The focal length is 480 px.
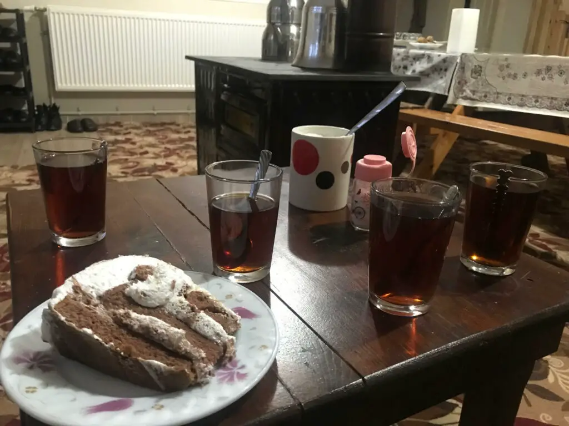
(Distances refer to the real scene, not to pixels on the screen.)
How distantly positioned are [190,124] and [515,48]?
3.31 metres

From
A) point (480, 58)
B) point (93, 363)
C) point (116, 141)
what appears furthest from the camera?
point (116, 141)

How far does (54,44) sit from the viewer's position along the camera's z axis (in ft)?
10.6

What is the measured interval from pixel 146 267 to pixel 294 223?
0.34 meters

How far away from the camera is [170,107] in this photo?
3820 millimetres

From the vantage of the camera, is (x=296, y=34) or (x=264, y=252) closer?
(x=264, y=252)

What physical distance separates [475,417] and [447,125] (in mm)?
1703

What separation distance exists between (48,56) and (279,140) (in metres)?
2.67

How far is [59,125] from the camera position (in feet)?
10.8

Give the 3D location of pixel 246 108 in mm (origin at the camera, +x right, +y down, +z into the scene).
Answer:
(-121, -337, 1530)

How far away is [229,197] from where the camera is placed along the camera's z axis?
564mm

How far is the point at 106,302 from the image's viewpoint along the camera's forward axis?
41 centimetres

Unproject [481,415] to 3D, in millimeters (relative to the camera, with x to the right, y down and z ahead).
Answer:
(260, 268, 627)

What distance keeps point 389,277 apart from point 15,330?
0.36 meters

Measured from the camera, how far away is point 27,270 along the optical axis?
22.1 inches

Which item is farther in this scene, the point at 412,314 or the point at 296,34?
the point at 296,34

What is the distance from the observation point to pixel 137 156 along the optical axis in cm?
275

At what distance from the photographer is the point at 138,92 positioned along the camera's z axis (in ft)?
12.0

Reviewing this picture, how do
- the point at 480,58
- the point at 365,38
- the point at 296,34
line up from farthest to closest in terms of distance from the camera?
the point at 480,58 > the point at 296,34 > the point at 365,38

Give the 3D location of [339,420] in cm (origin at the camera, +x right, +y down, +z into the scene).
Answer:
(5, 18, 42)

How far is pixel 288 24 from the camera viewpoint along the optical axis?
180 centimetres

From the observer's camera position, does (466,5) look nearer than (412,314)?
No

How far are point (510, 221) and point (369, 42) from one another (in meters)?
0.97
